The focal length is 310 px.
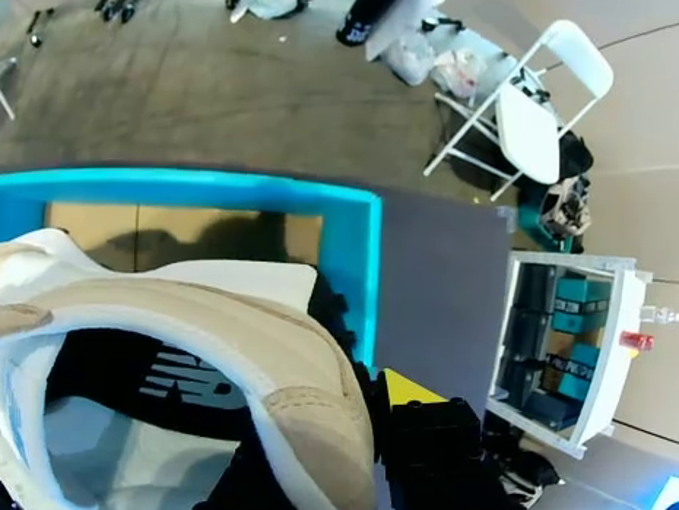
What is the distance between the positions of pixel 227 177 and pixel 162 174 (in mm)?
45

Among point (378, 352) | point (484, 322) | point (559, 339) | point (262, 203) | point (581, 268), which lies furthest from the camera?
point (559, 339)

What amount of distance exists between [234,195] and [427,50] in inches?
51.72

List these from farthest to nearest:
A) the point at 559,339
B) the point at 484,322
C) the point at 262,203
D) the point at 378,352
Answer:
1. the point at 559,339
2. the point at 484,322
3. the point at 378,352
4. the point at 262,203

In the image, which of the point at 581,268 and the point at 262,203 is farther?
the point at 581,268

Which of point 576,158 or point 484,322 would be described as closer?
point 484,322

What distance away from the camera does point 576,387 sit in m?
0.89

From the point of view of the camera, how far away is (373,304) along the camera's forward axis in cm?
22.5

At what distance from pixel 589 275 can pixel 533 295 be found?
29.6cm

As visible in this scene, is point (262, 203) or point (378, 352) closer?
point (262, 203)

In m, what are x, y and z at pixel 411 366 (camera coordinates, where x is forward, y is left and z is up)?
(0.403, -0.099, -0.156)

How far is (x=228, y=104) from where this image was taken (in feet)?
3.29

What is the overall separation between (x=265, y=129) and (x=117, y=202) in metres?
0.88

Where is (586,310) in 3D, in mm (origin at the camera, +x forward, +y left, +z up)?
(963, -1021, -231)

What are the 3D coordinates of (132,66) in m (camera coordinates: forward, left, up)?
(0.863, 0.862, 0.762)

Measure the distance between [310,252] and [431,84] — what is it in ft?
4.41

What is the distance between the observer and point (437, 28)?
129.4 cm

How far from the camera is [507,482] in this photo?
0.95 meters

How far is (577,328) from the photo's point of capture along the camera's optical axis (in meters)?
0.96

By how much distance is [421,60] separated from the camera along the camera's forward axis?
1.11 metres

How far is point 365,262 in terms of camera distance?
22.6cm

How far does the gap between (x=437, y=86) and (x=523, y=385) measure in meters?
1.48

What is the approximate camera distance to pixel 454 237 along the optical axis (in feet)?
1.38
